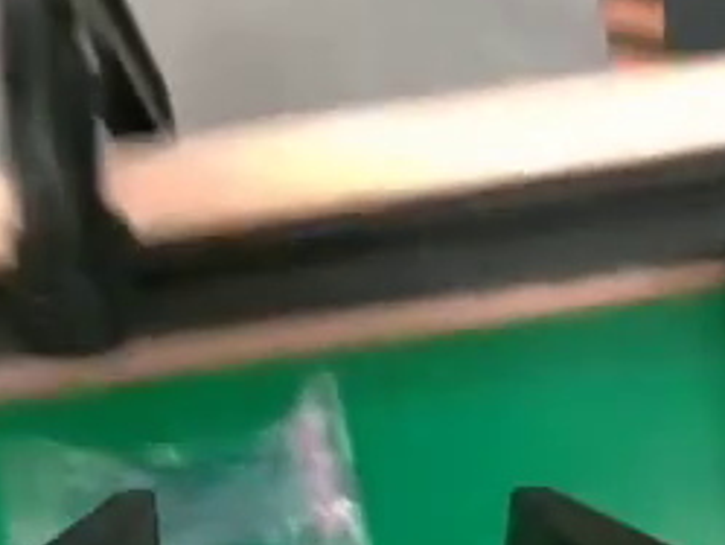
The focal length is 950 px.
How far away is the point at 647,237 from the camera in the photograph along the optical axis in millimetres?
208

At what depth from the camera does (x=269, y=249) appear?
19.8cm

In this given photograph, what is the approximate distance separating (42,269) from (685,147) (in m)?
0.133

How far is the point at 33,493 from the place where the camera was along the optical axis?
199mm

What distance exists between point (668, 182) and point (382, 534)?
0.094 m

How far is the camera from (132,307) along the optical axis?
19.4cm

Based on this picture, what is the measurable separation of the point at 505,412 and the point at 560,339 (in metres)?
0.020

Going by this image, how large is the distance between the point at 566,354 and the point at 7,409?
0.124 m

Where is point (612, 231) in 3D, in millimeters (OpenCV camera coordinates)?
(52, -8, 208)

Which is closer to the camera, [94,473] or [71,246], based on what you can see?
[71,246]

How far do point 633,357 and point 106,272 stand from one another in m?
0.113

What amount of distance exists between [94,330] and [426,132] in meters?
0.081

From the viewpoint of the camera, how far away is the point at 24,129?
173mm

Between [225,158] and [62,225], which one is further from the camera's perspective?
[225,158]

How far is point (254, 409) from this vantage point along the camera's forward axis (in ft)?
0.671

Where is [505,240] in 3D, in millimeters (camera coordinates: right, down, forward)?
(29, -6, 206)

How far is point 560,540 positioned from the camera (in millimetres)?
91

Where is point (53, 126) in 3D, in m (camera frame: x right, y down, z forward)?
(-0.057, -0.027, 0.174)

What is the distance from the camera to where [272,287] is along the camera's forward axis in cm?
20.2

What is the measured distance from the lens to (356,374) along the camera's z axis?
0.679ft
